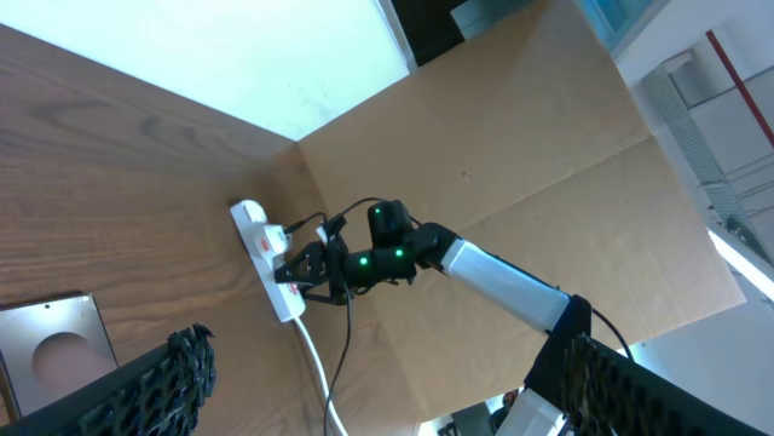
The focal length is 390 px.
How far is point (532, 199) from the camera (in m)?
0.93
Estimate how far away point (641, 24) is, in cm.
206.3
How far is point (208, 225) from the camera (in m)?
0.57
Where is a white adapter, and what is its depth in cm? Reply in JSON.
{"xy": [267, 241], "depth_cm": 60.9}
